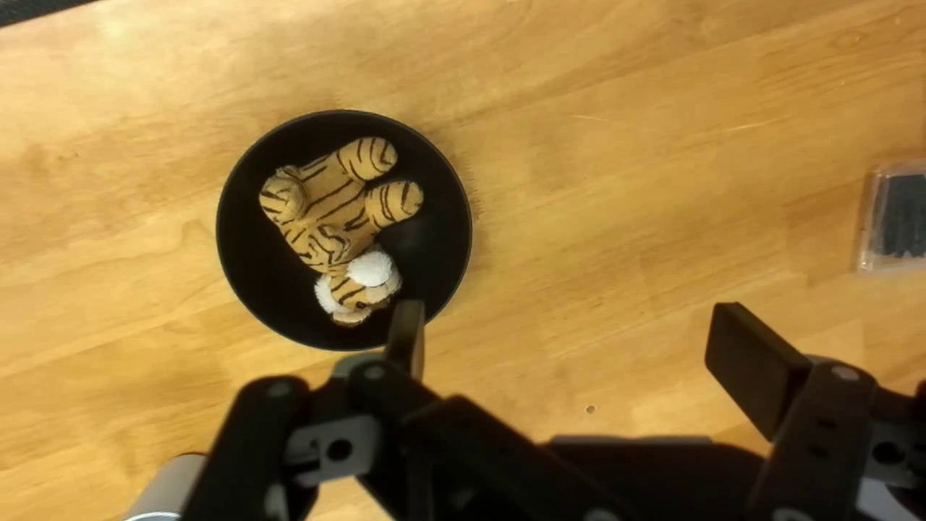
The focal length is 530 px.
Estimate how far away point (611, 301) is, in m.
0.489
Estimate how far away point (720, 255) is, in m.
0.491
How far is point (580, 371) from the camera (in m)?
0.506
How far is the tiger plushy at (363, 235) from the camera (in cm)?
38.5
